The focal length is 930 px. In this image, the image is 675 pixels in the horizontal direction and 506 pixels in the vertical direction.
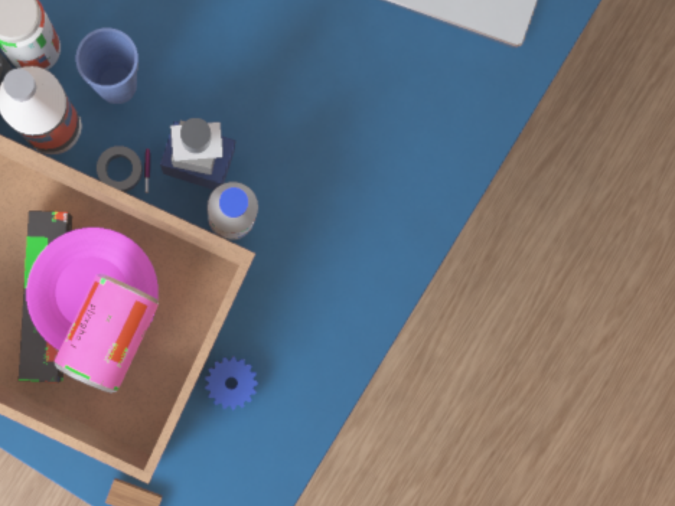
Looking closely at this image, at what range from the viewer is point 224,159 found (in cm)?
101.9

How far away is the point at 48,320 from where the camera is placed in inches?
38.88

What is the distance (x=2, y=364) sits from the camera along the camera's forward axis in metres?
1.03

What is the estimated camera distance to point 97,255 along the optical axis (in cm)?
101.5

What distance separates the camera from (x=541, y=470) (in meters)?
1.81

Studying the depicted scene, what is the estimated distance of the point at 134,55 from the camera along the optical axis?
3.193 feet

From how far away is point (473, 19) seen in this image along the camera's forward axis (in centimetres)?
112.7

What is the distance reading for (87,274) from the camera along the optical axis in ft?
3.32

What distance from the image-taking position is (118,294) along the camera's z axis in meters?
0.94
